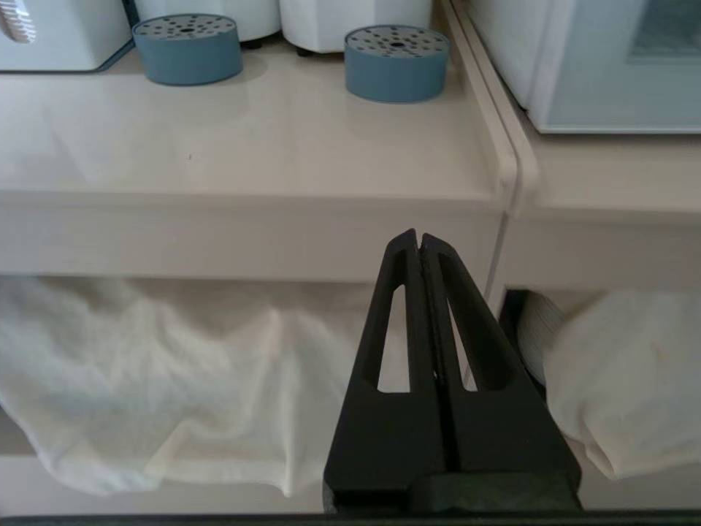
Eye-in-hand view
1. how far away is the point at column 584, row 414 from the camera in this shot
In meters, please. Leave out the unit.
0.716
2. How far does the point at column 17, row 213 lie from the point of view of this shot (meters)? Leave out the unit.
0.423
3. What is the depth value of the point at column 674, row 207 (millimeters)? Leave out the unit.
377
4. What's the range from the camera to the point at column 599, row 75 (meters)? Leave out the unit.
0.410
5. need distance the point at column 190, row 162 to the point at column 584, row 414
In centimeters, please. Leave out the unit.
66.4
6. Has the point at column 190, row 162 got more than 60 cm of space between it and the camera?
no
